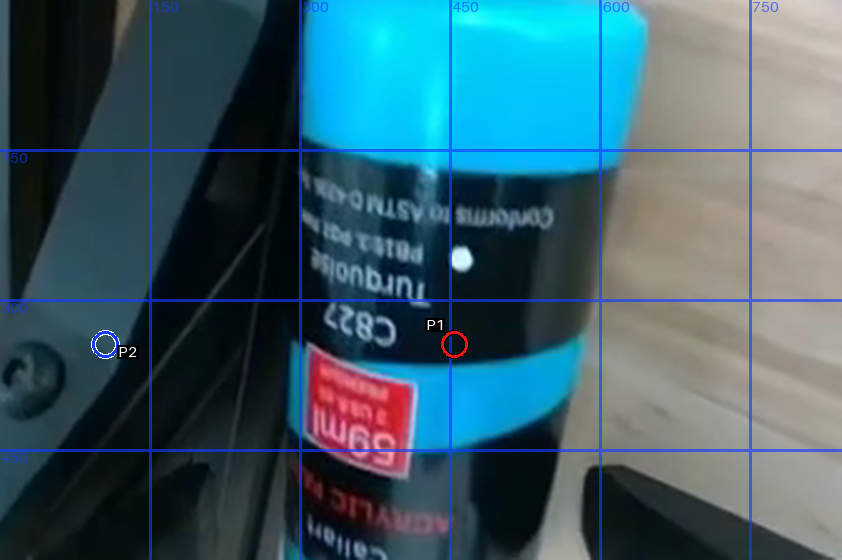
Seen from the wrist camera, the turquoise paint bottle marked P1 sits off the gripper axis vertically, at 0.027 m up.
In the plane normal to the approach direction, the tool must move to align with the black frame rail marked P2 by 0.036 m left and 0.025 m up.
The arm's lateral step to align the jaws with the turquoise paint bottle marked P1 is 0.002 m right.
